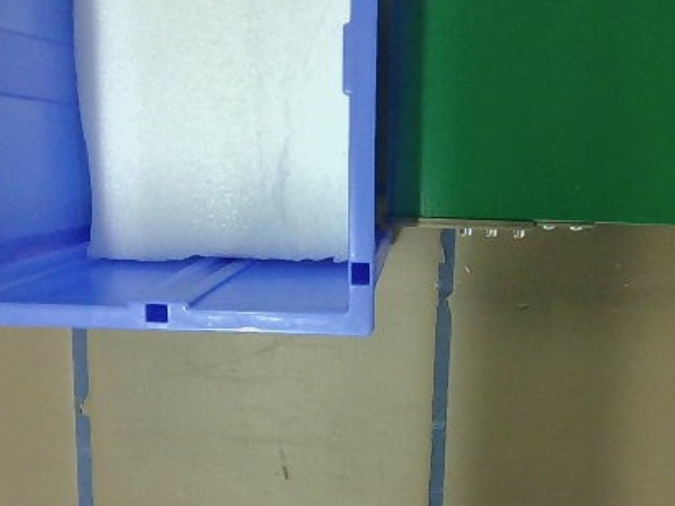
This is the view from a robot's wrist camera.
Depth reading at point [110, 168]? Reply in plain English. Measured from the camera, point [110, 168] is 46.6cm away.
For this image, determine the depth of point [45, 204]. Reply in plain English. From the viewpoint of this photo, point [45, 204] is 43.8cm away.
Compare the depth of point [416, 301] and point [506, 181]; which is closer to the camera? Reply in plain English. Weighing point [416, 301] against point [506, 181] for camera distance, the nearer is point [506, 181].
